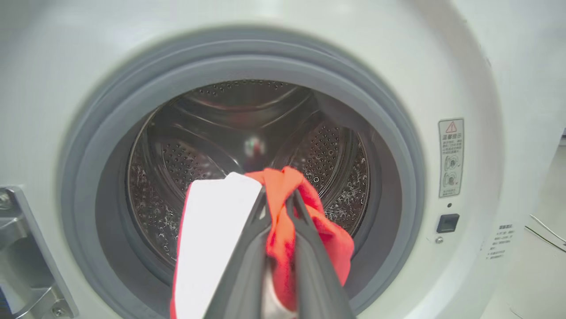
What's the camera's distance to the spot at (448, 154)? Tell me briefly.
The depth is 181mm.

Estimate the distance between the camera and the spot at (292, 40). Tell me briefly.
The spot at (292, 40) sits about 134mm away.

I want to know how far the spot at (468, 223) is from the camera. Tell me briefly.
Close to 206mm.

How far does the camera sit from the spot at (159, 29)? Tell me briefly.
It's roughly 121mm from the lens.

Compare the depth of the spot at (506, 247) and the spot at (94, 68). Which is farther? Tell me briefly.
The spot at (506, 247), by depth.

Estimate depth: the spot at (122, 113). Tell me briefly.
Approximately 136mm.

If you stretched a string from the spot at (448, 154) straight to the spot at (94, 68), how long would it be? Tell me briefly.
Just about 264mm.

